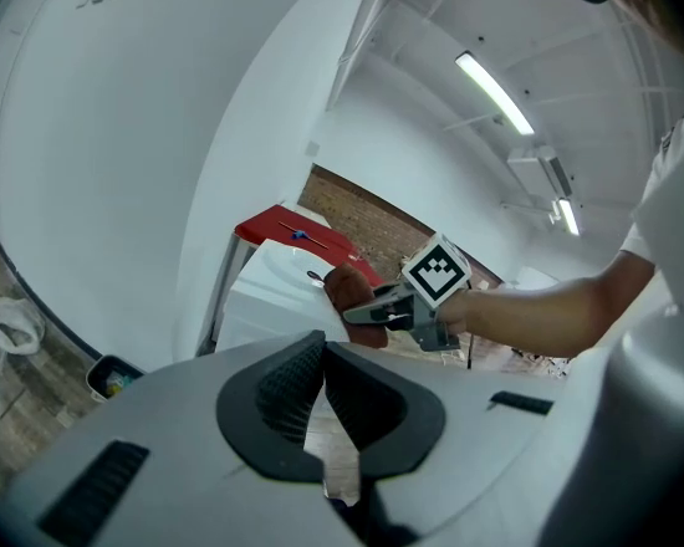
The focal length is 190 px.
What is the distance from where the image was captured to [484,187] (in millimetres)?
2918

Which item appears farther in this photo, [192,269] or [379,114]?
[379,114]

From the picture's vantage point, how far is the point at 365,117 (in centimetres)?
214.0

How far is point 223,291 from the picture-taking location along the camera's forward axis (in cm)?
83.0

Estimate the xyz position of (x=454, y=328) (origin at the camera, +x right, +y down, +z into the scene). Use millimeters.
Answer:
(161, 81, 250)

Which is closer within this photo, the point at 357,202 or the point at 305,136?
the point at 305,136

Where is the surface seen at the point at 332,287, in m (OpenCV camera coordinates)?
(-0.015, 0.023, 0.304)

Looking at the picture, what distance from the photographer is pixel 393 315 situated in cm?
26.7

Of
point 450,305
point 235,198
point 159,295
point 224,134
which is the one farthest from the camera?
point 235,198

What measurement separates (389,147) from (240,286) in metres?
2.962

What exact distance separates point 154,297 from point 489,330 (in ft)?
2.250

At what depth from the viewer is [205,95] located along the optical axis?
0.201 metres

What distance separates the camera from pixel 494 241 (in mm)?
3487

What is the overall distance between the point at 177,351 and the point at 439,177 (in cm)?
360.9

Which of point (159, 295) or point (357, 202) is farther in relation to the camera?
point (357, 202)

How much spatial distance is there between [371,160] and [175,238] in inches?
108.37

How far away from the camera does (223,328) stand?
0.892 ft

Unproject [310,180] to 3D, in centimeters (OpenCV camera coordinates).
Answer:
(-45.3, -136.3, 251.9)

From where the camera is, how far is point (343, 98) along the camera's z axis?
1.973 metres

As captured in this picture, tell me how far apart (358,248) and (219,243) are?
2.661 m

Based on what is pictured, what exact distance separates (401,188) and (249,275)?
2.941 m

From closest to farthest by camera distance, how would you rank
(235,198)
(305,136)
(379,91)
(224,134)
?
(224,134), (235,198), (305,136), (379,91)

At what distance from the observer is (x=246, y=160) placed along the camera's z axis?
0.467 metres
